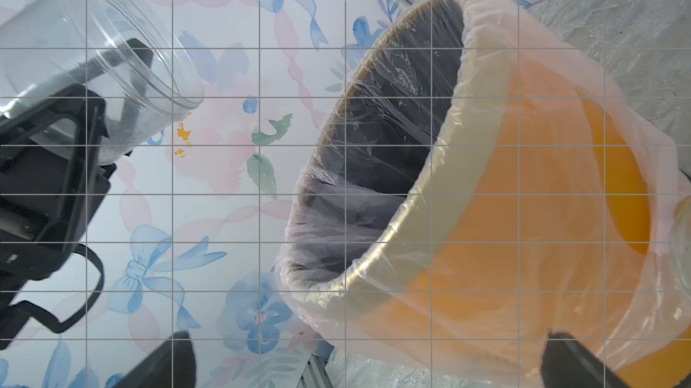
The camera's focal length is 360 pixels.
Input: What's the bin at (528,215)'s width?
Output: 27.2 centimetres
